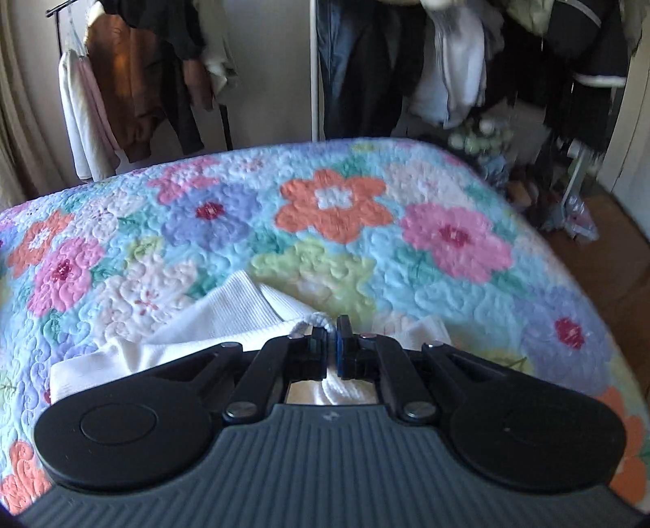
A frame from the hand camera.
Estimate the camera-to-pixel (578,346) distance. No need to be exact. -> about 25 centimeters
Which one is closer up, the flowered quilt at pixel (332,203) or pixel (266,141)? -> the flowered quilt at pixel (332,203)
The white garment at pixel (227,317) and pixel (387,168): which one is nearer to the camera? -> the white garment at pixel (227,317)
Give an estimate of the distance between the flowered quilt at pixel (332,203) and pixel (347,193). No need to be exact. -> about 3 centimeters
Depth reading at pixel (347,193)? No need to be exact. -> about 45 centimeters
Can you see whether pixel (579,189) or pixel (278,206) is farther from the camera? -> pixel (579,189)
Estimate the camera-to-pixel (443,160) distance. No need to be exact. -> about 56 centimeters
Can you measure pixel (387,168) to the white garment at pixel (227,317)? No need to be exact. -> about 38 centimeters
